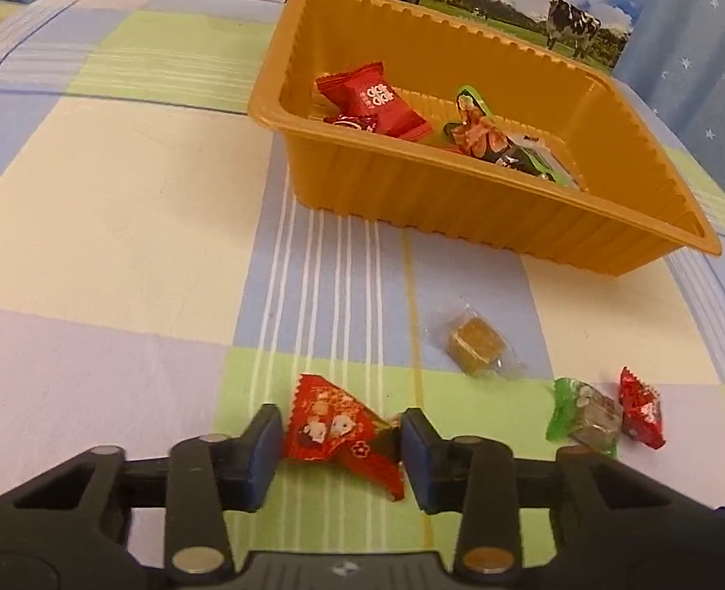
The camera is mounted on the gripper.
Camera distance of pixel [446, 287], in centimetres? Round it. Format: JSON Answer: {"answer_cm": 25}
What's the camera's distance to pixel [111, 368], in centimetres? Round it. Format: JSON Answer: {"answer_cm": 17}
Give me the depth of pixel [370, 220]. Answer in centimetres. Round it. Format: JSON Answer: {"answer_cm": 26}
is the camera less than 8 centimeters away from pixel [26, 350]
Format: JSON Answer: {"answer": false}
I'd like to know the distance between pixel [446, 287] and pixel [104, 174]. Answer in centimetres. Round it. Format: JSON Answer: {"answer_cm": 19}
